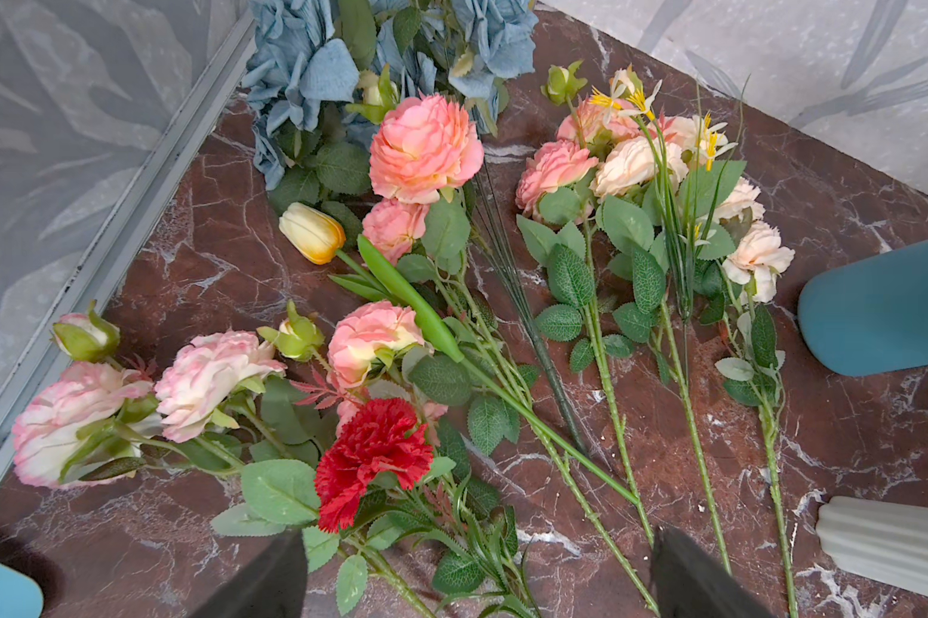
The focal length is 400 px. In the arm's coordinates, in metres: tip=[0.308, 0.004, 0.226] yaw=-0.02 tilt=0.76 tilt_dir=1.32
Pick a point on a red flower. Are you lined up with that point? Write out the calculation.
Red flower: at (380, 442)
Spot straight below the gripper: (422, 485)
Gap right in the image ≈ -0.025 m
Gap up in the image ≈ 0.023 m
Image right, in the arm's axes = (cos(yaw), sin(yaw)) = (cos(-0.02), sin(-0.02)) = (1.000, -0.020)
Image up, in the arm's axes = (-sin(yaw), cos(yaw)) = (0.020, 1.000)
Move = gap right × image right + gap up × image up = -0.025 × (1.000, -0.020) + 0.023 × (0.020, 1.000) = (-0.025, 0.024) m
Goal = tip + move = (0.308, 0.004) + (-0.025, 0.024) = (0.283, 0.028) m
Length of the move = √((-0.025)² + 0.024²) = 0.035 m
Lined up (within 0.02 m)? 0.035 ≥ 0.02, so no
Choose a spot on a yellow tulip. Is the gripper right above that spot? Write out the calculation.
Yellow tulip: at (312, 231)
Spot straight below the gripper: (422, 485)
Gap right in the image ≈ -0.080 m
Gap up in the image ≈ 0.158 m
Image right, in the arm's axes = (cos(yaw), sin(yaw)) = (cos(-0.02), sin(-0.02)) = (1.000, -0.020)
Image up, in the arm's axes = (-sin(yaw), cos(yaw)) = (0.020, 1.000)
Move = gap right × image right + gap up × image up = -0.080 × (1.000, -0.020) + 0.158 × (0.020, 1.000) = (-0.077, 0.160) m
Goal = tip + move = (0.308, 0.004) + (-0.077, 0.160) = (0.231, 0.164) m
Length of the move = √((-0.077)² + 0.160²) = 0.178 m
Lined up (within 0.02 m)? 0.178 ≥ 0.02, so no
